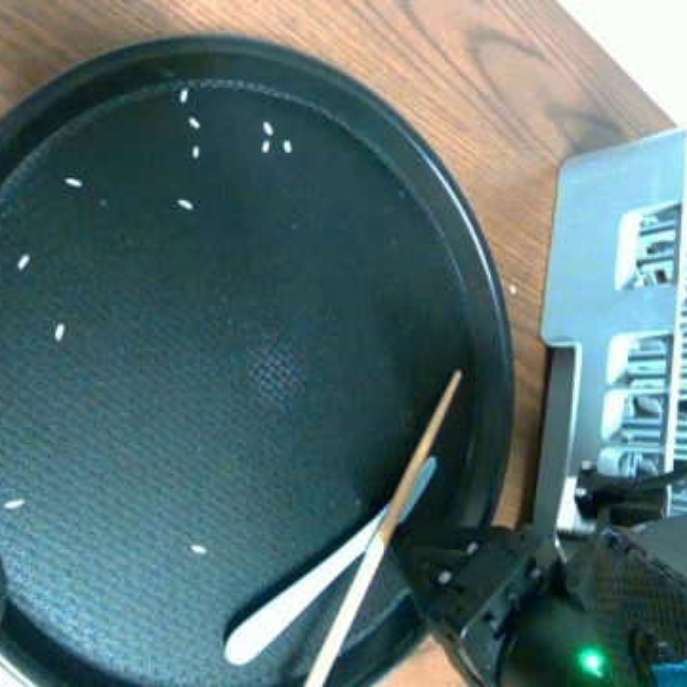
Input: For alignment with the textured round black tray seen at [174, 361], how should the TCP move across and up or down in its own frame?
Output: 6.1 cm to the left and 7.2 cm down
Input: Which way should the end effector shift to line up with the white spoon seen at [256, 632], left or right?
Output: left
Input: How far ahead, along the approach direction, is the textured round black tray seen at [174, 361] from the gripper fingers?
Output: 20.5 cm
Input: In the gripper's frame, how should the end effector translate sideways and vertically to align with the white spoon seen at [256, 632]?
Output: 2.0 cm to the left and 20.3 cm down
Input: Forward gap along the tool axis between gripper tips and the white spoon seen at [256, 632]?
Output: 15.2 cm
